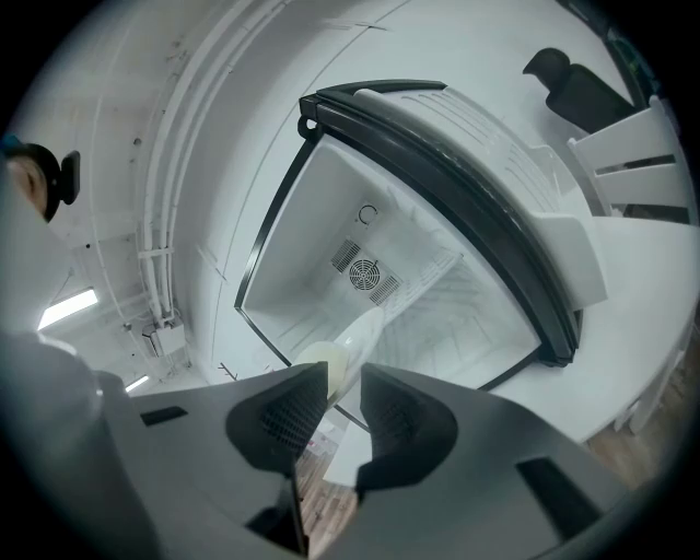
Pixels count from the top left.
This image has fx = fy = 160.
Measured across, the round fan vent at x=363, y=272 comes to 7.7 centimeters.
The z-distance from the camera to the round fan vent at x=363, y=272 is 41.9 centimeters.
